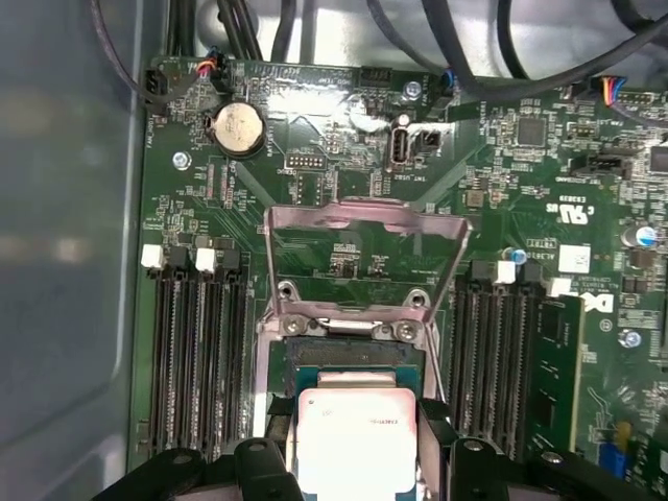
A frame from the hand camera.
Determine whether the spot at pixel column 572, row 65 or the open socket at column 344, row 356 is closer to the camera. open socket at column 344, row 356
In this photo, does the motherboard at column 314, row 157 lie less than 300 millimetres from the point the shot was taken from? yes
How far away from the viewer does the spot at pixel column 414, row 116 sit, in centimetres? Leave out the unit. 17.4
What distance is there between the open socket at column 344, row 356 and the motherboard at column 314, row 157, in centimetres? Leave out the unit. 8.3
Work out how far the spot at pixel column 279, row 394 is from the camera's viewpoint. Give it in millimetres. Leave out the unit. 172
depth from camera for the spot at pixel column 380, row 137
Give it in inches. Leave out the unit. 6.9
